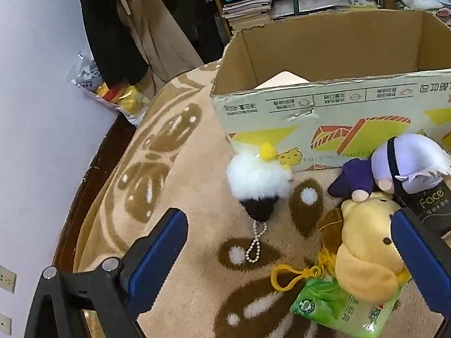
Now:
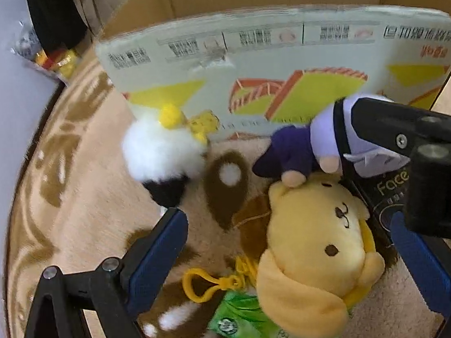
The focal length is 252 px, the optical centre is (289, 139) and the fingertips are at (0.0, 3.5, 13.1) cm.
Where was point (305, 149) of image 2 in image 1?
[367, 174]
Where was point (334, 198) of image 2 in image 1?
[389, 208]
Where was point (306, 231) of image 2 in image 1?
[371, 228]
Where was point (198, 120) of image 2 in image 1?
[286, 155]
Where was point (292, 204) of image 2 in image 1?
[359, 212]
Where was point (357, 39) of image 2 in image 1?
[402, 95]
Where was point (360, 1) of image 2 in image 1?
[403, 54]
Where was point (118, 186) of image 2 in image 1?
[214, 205]
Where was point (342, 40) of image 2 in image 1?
[392, 96]
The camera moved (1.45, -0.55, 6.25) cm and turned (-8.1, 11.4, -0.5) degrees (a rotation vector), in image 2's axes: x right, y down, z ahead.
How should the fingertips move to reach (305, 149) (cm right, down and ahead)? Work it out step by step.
Same point in image 1: (367, 174)
Lens distortion: too large to triangulate
Depth ~ 14.7 cm
Right of the camera = (x - centre x) * depth / focal length = (305 - 289) * 14.7 / 252 = 0.9 cm
Down from the camera = (y - centre y) * depth / focal length = (149 - 139) * 14.7 / 252 = 0.6 cm
From the fingertips = (right, down, depth) - fingertips = (0.9, 0.6, 14.7) - (0.0, 3.5, 13.1) = (0.9, -2.9, 1.6) cm
Between the fingers? no
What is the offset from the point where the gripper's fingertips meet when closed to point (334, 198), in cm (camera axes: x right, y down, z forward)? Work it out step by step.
Same point in image 1: (389, 208)
Lens distortion: too large to triangulate
Depth ~ 13.9 cm
Right of the camera ~ 2.6 cm
Down from the camera ~ 3.4 cm
From the fingertips = (right, down, depth) - fingertips = (2.6, 3.4, 13.9) - (0.0, 3.5, 13.1) = (2.6, -0.1, 0.8) cm
Between the fingers? maybe
